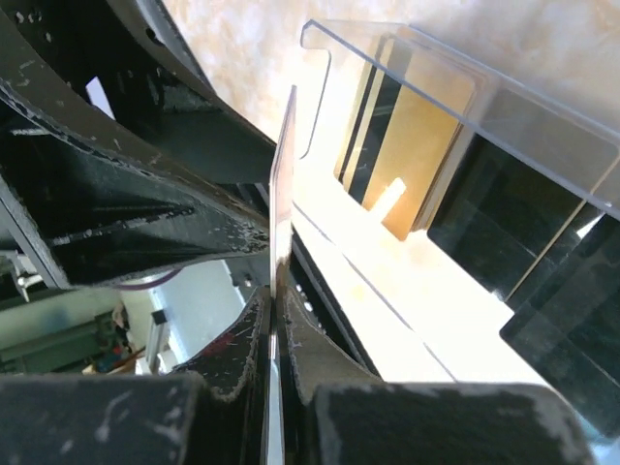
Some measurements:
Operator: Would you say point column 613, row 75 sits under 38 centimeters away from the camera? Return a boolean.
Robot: true
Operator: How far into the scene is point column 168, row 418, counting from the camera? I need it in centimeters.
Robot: 3.1
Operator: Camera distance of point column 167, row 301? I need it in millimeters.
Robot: 786
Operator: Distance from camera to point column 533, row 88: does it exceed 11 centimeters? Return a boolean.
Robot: true
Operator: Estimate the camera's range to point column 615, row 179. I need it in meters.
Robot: 0.164
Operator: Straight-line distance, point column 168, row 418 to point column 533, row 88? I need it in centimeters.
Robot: 19.8
